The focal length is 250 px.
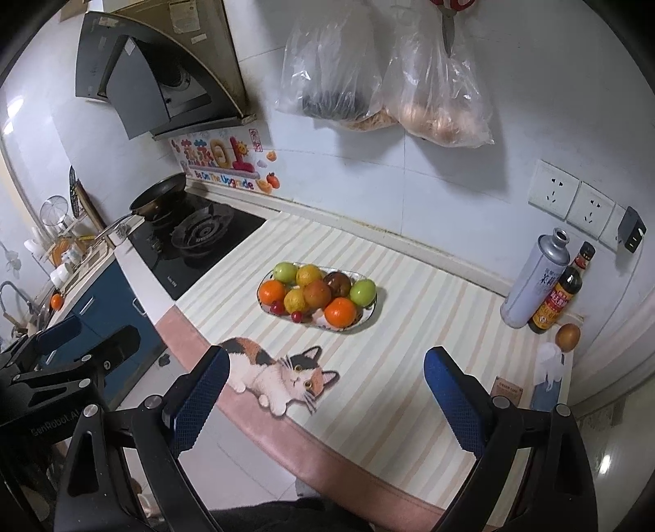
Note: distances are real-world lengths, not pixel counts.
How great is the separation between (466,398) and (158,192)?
137.0cm

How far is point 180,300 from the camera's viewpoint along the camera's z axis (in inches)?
25.53

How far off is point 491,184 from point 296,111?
1.265 ft

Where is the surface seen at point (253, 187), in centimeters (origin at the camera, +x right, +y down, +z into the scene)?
(-27.3, -34.2, 88.5)

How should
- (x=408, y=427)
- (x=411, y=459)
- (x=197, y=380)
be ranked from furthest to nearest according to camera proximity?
1. (x=408, y=427)
2. (x=411, y=459)
3. (x=197, y=380)

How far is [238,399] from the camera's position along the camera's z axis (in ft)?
1.474

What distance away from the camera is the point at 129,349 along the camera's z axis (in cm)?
11.8

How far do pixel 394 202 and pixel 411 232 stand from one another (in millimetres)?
87

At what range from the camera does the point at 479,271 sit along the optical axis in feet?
1.719

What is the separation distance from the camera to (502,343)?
1.447ft

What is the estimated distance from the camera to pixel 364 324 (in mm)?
530

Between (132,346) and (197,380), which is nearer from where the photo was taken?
(197,380)

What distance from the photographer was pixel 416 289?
56.9 cm

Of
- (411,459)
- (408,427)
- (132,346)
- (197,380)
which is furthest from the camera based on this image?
(408,427)

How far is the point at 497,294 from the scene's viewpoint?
20.52 inches

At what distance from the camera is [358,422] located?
1.305 feet

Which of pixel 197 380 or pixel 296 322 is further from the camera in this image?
pixel 296 322

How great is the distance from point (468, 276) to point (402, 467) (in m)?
0.454

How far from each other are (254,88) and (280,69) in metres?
0.118

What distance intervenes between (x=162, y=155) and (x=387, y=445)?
154.4 centimetres

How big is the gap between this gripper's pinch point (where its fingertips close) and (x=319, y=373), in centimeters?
37.3

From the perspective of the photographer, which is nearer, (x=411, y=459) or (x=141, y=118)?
(x=411, y=459)

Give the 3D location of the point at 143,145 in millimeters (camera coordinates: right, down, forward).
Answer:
(-946, -692, 924)

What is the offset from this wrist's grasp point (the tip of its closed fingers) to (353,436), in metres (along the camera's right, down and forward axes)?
(0.047, 0.240, 0.253)

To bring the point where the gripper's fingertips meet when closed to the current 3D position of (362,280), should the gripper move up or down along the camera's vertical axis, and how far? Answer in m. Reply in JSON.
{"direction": "up", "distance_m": 0.034}

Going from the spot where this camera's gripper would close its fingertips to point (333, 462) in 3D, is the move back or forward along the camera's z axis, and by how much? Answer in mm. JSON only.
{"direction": "forward", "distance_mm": 224}

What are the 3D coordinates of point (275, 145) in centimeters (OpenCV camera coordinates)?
(-14.7, -38.7, 65.7)
